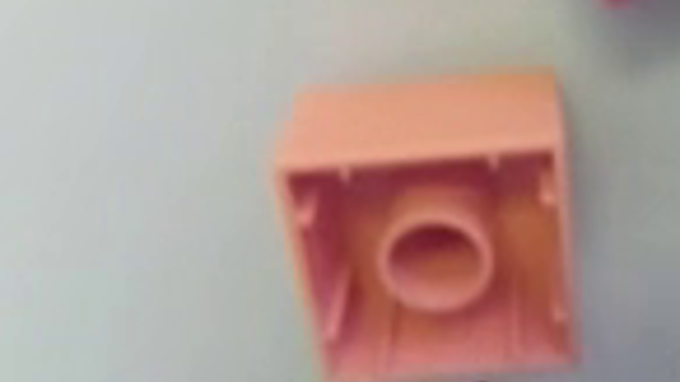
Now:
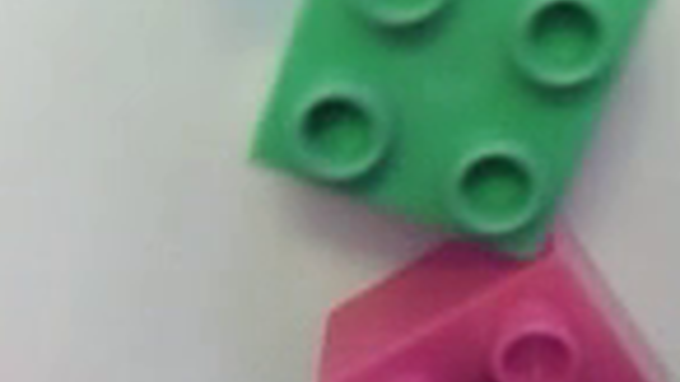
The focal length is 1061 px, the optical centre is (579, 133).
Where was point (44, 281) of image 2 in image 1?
out of view
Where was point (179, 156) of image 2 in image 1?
out of view
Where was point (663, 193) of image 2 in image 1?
out of view
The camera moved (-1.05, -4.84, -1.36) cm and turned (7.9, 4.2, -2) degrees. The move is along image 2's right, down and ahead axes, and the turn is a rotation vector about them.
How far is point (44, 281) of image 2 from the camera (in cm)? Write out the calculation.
Match in image 1: out of view, so can't triangulate
Estimated depth ≈ 12.2 cm
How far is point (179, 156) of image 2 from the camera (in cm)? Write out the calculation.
Match in image 1: out of view, so can't triangulate
Estimated depth ≈ 11.9 cm
